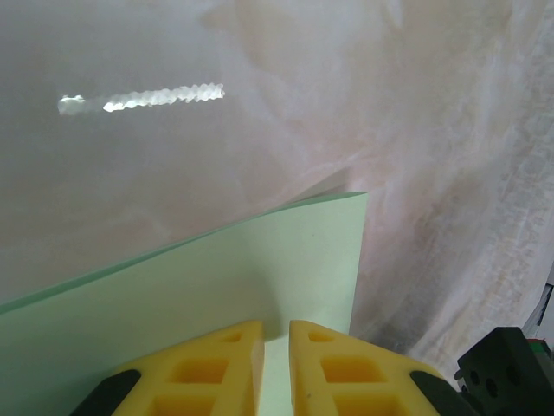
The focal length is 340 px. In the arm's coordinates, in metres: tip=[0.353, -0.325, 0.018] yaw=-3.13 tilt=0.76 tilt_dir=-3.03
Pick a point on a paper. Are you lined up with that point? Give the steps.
Paper: pixel (281, 266)
Spot straight below the gripper: (271, 333)
Offset right in the picture ≈ 0.003 m
Offset up in the picture ≈ 0.020 m
Picture right, in the arm's axes = (cos(yaw), sin(yaw)) = (cos(-3.13), sin(-3.13)) = (-1.000, -0.012)
Picture up, in the arm's axes = (-sin(yaw), cos(yaw)) = (0.012, -1.000)
Move = offset right × picture right + offset up × picture up = 0.003 × (-1.000, -0.012) + 0.020 × (0.012, -1.000) = (-0.003, -0.020) m
Goal = tip + move = (0.353, -0.325) + (-0.003, -0.020) = (0.350, -0.345) m
Distance to move = √((-0.003)² + (-0.020)²) = 0.02022 m
Lined up (within 0.02 m)? 0.02022 ≥ 0.02, so no
